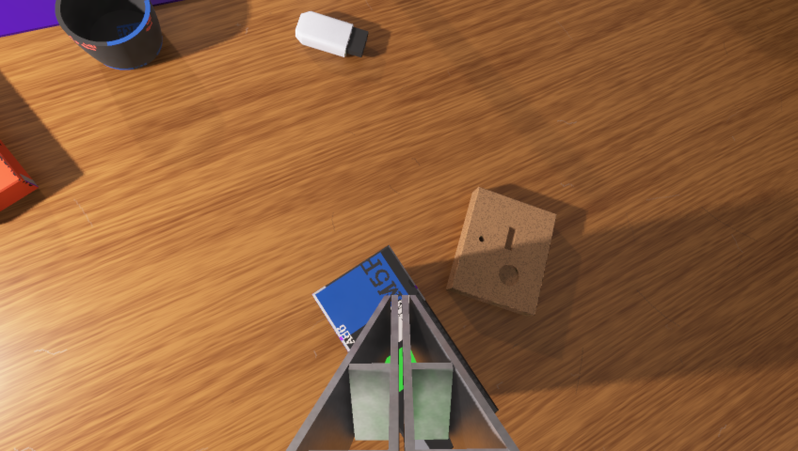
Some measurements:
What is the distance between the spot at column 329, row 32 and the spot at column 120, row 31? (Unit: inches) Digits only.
6

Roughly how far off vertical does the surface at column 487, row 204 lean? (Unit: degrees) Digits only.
90

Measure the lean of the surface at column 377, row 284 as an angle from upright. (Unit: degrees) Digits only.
90

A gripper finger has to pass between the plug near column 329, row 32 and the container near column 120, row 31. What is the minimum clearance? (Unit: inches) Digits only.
4

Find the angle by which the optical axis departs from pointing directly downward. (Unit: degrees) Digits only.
16

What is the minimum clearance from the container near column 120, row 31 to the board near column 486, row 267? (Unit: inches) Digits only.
10

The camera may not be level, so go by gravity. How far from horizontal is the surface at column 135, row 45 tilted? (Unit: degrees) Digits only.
88

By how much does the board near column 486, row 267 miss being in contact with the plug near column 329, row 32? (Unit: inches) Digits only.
5

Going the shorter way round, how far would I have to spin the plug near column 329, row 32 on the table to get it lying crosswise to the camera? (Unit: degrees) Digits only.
13

